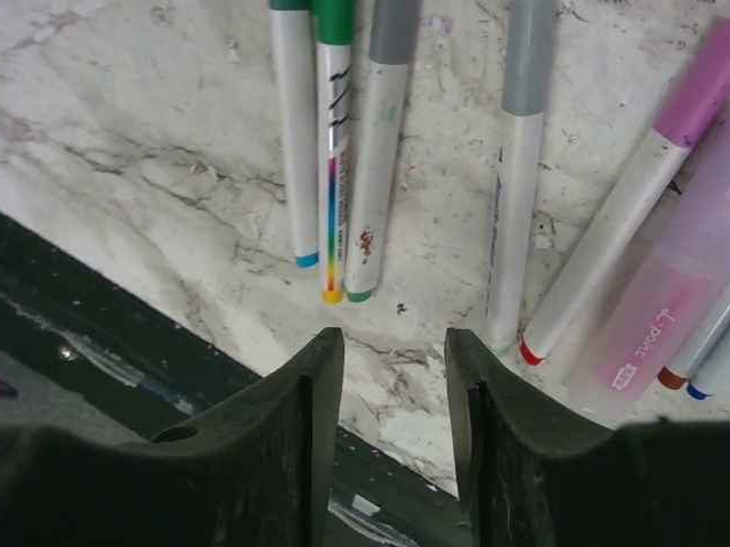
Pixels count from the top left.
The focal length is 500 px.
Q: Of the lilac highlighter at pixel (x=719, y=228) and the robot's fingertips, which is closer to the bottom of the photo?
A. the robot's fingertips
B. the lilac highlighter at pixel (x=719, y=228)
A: A. the robot's fingertips
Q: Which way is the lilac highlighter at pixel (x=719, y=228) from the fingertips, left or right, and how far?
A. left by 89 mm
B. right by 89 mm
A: B. right by 89 mm
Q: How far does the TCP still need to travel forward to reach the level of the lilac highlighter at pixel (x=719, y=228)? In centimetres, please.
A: 1.3 cm
